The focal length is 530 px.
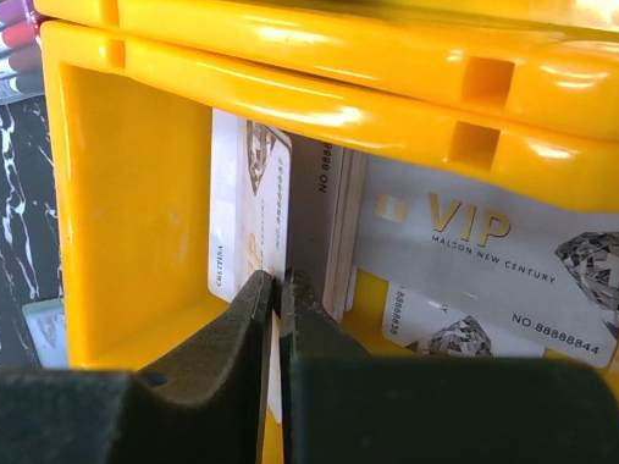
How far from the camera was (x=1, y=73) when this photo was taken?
288 millimetres

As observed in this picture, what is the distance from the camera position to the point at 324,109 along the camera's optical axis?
93 millimetres

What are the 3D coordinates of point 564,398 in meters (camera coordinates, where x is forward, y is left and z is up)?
(0.032, -0.016, -0.010)

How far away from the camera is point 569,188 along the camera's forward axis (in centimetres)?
7.3

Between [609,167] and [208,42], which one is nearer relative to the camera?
[609,167]

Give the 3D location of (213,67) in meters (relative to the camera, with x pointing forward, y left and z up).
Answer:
(0.105, 0.019, 0.033)

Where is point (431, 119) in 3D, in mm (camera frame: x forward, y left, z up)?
(81, -19, 17)

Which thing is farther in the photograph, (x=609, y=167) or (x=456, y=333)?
(x=456, y=333)

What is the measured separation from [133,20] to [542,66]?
8.7cm

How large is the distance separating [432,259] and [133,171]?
9.9 cm

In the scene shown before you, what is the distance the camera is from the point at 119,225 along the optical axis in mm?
174

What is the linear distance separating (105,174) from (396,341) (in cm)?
10.6

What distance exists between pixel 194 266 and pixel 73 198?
6.0cm

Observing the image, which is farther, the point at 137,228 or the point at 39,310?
the point at 39,310

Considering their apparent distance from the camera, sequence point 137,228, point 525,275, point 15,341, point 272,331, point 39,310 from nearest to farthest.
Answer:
point 272,331 → point 525,275 → point 137,228 → point 39,310 → point 15,341

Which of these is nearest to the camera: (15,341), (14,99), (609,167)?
(609,167)

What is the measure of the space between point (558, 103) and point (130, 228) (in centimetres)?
14.3

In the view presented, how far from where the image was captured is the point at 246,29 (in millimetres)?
98

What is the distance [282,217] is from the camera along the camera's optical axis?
0.449 feet

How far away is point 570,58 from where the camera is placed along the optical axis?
0.070 meters

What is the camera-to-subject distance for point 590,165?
71 mm

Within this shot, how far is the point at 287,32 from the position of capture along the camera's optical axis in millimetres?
93

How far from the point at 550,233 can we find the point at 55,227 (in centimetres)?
29.6
